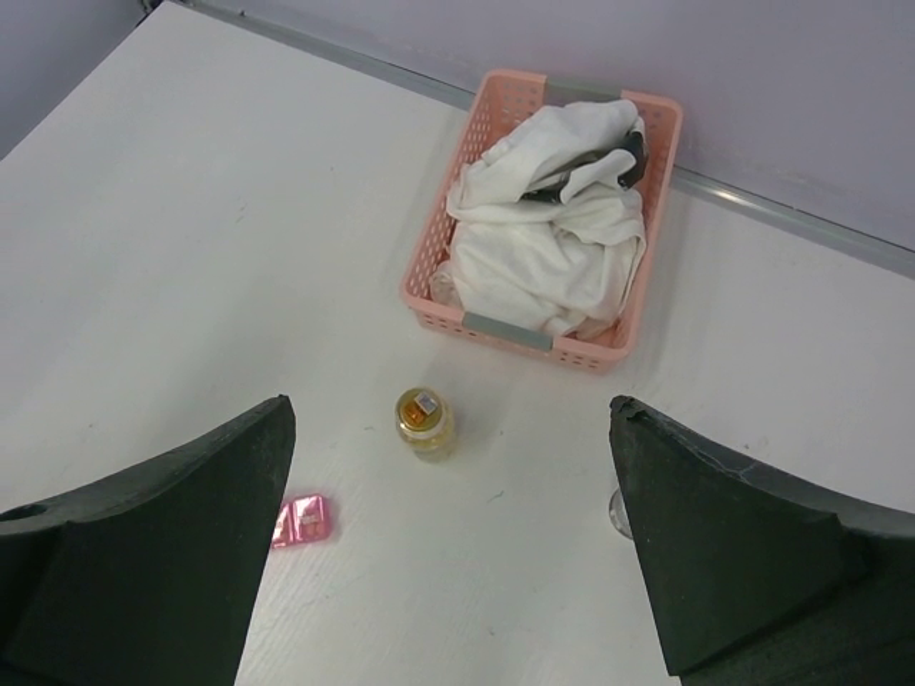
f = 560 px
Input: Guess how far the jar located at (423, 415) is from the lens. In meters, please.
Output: 0.441
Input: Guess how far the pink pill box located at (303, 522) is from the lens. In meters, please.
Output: 0.486
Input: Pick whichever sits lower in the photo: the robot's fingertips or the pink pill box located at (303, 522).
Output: the pink pill box located at (303, 522)
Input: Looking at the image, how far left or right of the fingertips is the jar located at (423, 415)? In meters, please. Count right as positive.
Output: -0.024
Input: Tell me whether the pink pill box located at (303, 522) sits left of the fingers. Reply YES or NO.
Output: YES
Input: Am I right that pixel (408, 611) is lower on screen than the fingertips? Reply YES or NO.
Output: YES
